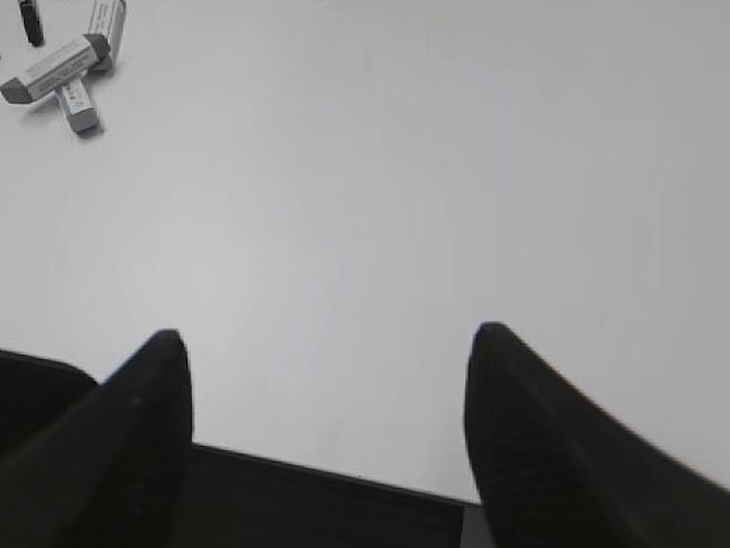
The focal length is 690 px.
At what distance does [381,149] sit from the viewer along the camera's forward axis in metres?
0.391

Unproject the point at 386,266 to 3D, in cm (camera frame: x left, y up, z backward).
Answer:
(-1.1, 0.4, -36.0)

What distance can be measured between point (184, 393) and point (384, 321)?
23.8cm

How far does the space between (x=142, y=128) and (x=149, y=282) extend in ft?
0.325

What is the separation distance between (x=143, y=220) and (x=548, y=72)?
25.3cm

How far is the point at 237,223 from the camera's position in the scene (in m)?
0.369

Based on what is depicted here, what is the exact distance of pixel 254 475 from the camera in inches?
12.95

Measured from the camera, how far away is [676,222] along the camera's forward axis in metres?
0.375

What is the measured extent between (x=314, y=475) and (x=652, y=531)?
0.273 metres

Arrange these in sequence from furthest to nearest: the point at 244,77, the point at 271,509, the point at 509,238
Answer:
the point at 244,77 > the point at 509,238 > the point at 271,509

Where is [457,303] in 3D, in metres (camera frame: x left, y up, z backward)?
(-0.047, -0.015, -0.353)

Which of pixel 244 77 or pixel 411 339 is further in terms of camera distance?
pixel 244 77

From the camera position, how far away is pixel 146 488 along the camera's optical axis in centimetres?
9.6

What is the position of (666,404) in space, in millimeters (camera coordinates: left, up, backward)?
(-141, -61, -336)

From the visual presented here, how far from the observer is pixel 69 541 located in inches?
2.68

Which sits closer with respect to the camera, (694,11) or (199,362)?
(199,362)

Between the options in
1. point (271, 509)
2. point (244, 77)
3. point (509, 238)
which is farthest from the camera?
point (244, 77)

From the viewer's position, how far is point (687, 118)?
403 mm

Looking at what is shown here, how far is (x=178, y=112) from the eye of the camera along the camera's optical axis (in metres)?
0.398

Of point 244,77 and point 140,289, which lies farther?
point 244,77

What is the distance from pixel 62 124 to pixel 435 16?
0.779 ft

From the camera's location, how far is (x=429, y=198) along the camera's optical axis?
0.378 metres

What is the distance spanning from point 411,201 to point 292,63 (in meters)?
0.119
